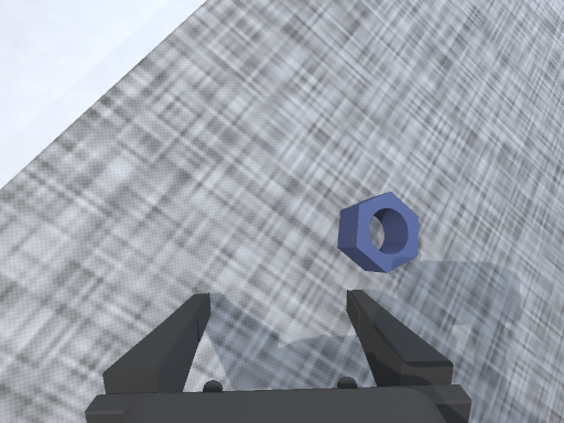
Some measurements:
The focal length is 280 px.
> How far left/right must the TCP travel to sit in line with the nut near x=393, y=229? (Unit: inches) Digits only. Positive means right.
+2.7
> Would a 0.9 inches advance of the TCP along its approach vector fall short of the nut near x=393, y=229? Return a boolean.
True
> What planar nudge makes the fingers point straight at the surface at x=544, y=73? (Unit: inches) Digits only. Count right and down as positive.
[+9.3, -5.4]
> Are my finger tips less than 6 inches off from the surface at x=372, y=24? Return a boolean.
False
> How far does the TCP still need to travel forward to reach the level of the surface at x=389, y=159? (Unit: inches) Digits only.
2.5
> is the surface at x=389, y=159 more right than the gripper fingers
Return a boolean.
True
